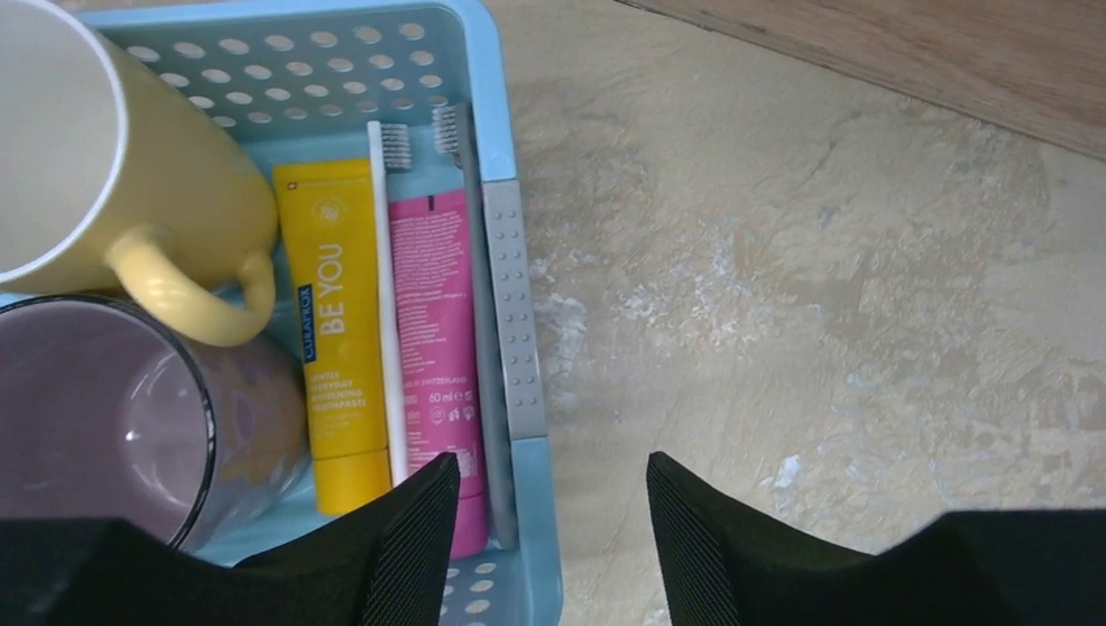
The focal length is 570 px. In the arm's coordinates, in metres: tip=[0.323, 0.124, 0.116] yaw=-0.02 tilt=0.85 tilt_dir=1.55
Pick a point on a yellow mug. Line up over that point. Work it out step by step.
Yellow mug: pixel (140, 208)
Going straight down, the gripper lands at: (554, 449)
Error right in the picture ≈ -0.113 m
Error up in the picture ≈ 0.068 m
Picture right, in the arm's axes = (cos(yaw), sin(yaw)) = (cos(-0.02), sin(-0.02)) = (1.000, -0.020)
Picture up, in the arm's axes = (-sin(yaw), cos(yaw)) = (0.020, 1.000)
Move = error right × picture right + error up × picture up = -0.113 × (1.000, -0.020) + 0.068 × (0.020, 1.000) = (-0.112, 0.070) m
Target = tip + move = (0.323, 0.124) + (-0.112, 0.070) = (0.211, 0.194) m
Length of the move = √((-0.112)² + 0.070²) = 0.132 m
Lined up before the move (within 0.02 m)? 0.132 ≥ 0.02, so no
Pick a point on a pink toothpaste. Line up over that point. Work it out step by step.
Pink toothpaste: pixel (432, 253)
Going straight down, the gripper lands at: (554, 449)
Error right in the picture ≈ -0.050 m
Error up in the picture ≈ 0.074 m
Picture right, in the arm's axes = (cos(yaw), sin(yaw)) = (cos(-0.02), sin(-0.02)) = (1.000, -0.020)
Picture up, in the arm's axes = (-sin(yaw), cos(yaw)) = (0.020, 1.000)
Move = error right × picture right + error up × picture up = -0.050 × (1.000, -0.020) + 0.074 × (0.020, 1.000) = (-0.049, 0.075) m
Target = tip + move = (0.323, 0.124) + (-0.049, 0.075) = (0.274, 0.199) m
Length of the move = √((-0.049)² + 0.075²) = 0.090 m
Lined up before the move (within 0.02 m)? 0.090 ≥ 0.02, so no
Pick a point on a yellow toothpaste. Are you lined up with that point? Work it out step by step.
Yellow toothpaste: pixel (324, 189)
Going straight down, the gripper lands at: (554, 449)
Error right in the picture ≈ -0.098 m
Error up in the picture ≈ 0.102 m
Picture right, in the arm's axes = (cos(yaw), sin(yaw)) = (cos(-0.02), sin(-0.02)) = (1.000, -0.020)
Picture up, in the arm's axes = (-sin(yaw), cos(yaw)) = (0.020, 1.000)
Move = error right × picture right + error up × picture up = -0.098 × (1.000, -0.020) + 0.102 × (0.020, 1.000) = (-0.096, 0.104) m
Target = tip + move = (0.323, 0.124) + (-0.096, 0.104) = (0.227, 0.228) m
Length of the move = √((-0.096)² + 0.104²) = 0.142 m
Lined up (within 0.02 m)? 0.142 ≥ 0.02, so no
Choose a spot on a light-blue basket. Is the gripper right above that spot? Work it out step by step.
Light-blue basket: pixel (301, 68)
Going straight down, the gripper lands at: (554, 449)
Error right in the picture ≈ -0.091 m
Error up in the picture ≈ 0.133 m
Picture right, in the arm's axes = (cos(yaw), sin(yaw)) = (cos(-0.02), sin(-0.02)) = (1.000, -0.020)
Picture up, in the arm's axes = (-sin(yaw), cos(yaw)) = (0.020, 1.000)
Move = error right × picture right + error up × picture up = -0.091 × (1.000, -0.020) + 0.133 × (0.020, 1.000) = (-0.088, 0.135) m
Target = tip + move = (0.323, 0.124) + (-0.088, 0.135) = (0.235, 0.259) m
Length of the move = √((-0.088)² + 0.135²) = 0.161 m
Lined up (within 0.02 m)? 0.161 ≥ 0.02, so no
